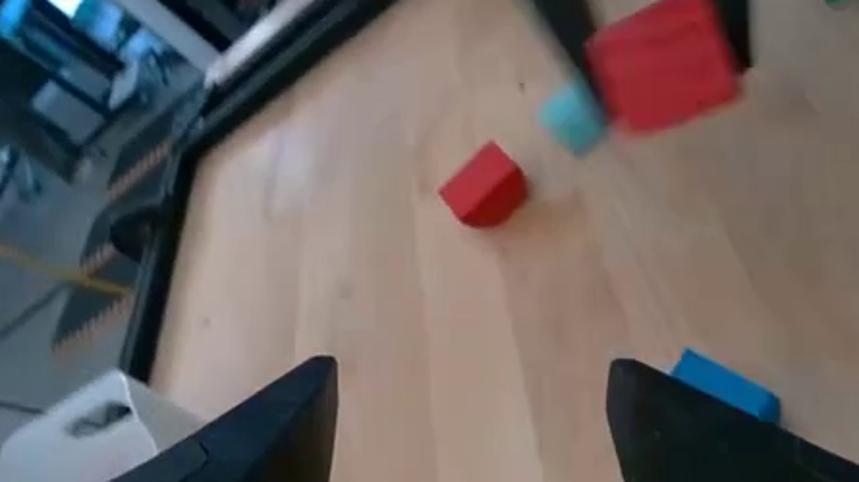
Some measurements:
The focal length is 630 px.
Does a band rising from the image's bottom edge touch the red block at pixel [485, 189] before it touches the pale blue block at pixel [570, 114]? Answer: Yes
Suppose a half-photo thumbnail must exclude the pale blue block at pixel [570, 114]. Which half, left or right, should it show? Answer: Left
